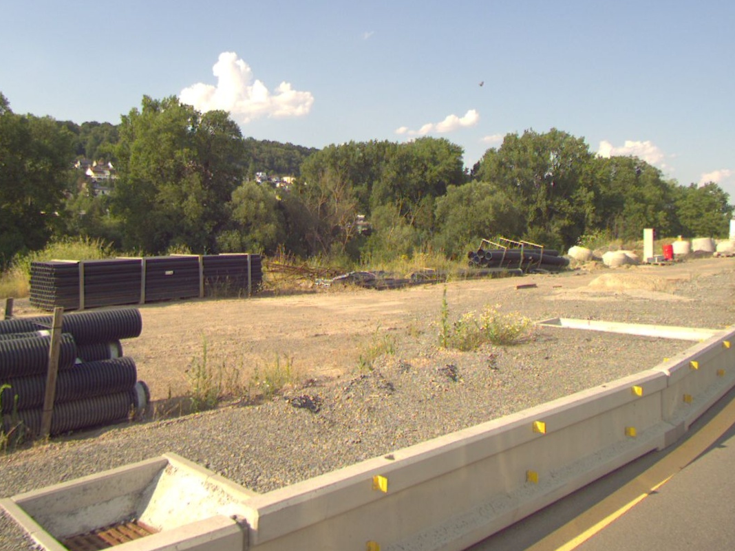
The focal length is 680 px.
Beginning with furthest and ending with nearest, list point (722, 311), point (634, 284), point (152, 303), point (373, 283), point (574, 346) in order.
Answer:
point (373, 283) > point (634, 284) > point (152, 303) > point (722, 311) > point (574, 346)

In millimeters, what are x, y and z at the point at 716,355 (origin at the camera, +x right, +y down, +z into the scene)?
(3112, 687, 6791)

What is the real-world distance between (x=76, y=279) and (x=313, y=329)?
592cm

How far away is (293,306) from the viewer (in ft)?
49.4

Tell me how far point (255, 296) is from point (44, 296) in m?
5.36

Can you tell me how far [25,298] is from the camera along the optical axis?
15605 millimetres

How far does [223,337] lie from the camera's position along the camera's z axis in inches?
408

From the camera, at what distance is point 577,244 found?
3982 centimetres

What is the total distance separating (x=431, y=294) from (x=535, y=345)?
9.99 metres

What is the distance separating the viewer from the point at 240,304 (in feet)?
50.1

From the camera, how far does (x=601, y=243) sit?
44.3 meters

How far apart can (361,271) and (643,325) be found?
13.6 m

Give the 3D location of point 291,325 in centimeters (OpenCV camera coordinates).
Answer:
(-137, 86, 1212)

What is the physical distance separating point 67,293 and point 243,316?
13.6 ft

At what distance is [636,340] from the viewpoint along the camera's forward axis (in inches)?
391

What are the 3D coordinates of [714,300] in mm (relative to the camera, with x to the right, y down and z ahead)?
(7270, 480, 15861)

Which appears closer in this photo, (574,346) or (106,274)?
(574,346)

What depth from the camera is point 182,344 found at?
31.8ft

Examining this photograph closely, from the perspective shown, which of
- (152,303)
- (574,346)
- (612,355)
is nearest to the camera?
(612,355)

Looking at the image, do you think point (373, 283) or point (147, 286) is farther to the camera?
point (373, 283)

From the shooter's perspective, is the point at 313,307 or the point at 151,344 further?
the point at 313,307

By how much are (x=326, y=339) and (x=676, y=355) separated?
4.67 metres

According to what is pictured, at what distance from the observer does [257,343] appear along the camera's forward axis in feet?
33.0
